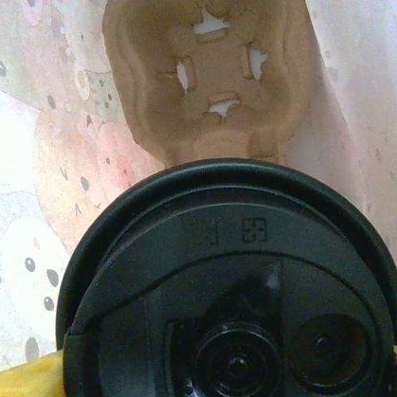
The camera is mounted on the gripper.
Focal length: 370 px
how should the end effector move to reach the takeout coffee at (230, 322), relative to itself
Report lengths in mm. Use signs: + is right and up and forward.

0, 22, -8

